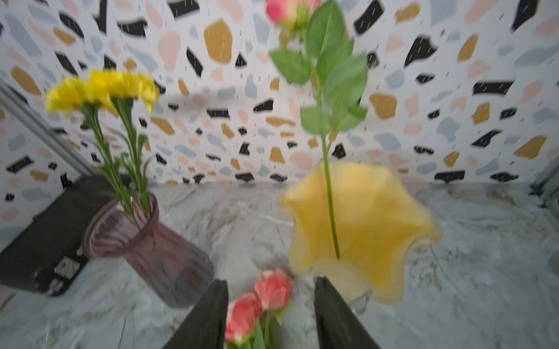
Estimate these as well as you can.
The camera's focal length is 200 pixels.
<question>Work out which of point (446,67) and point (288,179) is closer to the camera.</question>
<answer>point (446,67)</answer>
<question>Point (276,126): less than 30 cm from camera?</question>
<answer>no</answer>
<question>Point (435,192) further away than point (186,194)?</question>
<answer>no</answer>
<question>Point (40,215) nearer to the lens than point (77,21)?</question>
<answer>no</answer>
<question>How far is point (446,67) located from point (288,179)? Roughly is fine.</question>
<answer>38 cm</answer>
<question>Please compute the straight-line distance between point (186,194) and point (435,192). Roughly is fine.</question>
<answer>63 cm</answer>
